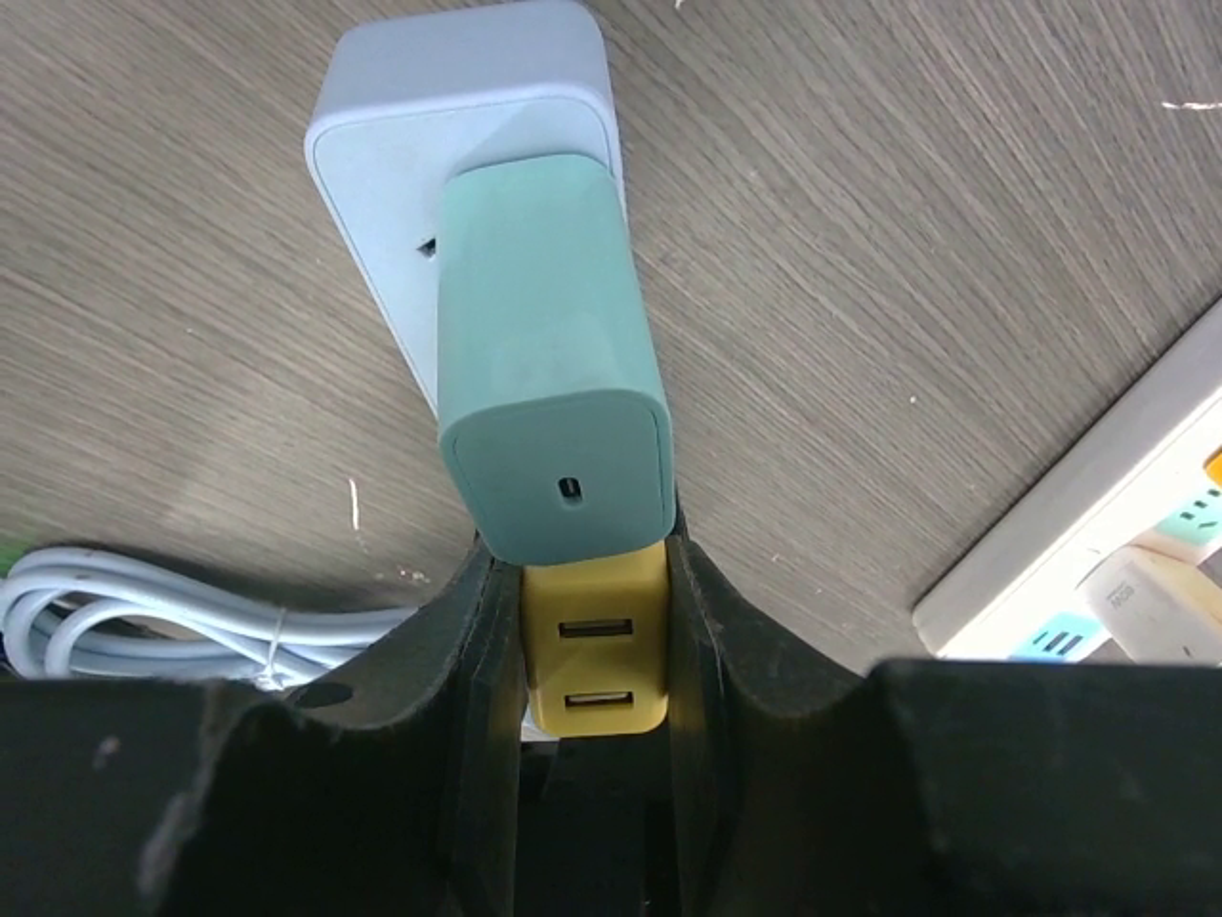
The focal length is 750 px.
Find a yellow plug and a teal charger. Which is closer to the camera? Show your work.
Yellow plug: at (592, 612), depth ≈ 12.3 cm
Teal charger: at (558, 449), depth ≈ 9.3 cm
Comparison: 9.3 < 12.3
Closer to the camera: teal charger
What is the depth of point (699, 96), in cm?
19.8
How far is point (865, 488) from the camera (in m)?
0.298
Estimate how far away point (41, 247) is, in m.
0.196
